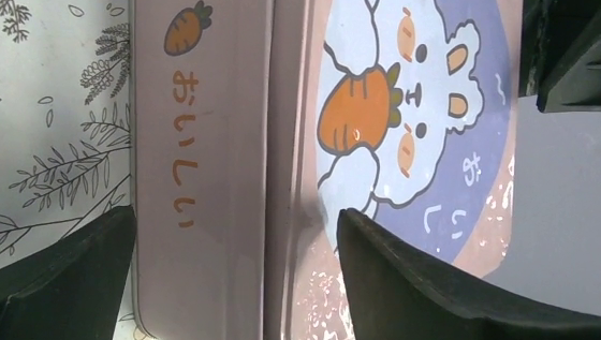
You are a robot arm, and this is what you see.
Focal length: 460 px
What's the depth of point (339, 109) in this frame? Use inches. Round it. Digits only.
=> 6
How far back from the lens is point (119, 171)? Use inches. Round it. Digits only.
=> 6
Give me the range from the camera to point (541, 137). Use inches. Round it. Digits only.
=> 27
